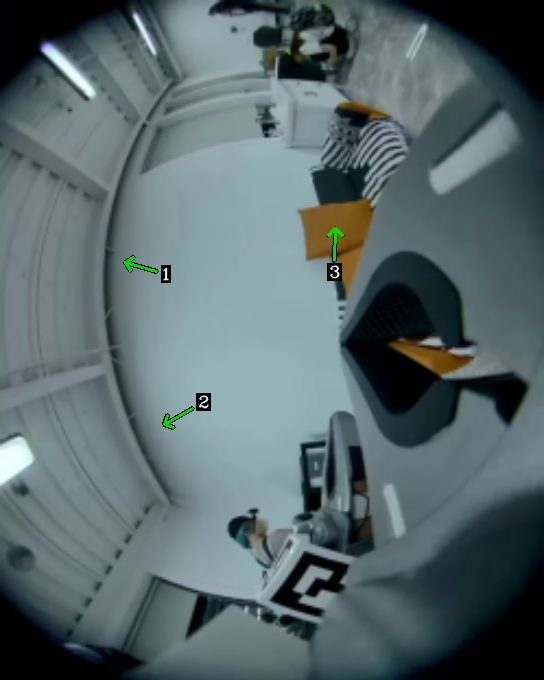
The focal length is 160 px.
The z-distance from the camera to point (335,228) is 35.3 in.
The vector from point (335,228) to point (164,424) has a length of 87.2 in.
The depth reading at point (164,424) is 52.6 in.
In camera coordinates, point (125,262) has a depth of 45.9 in.
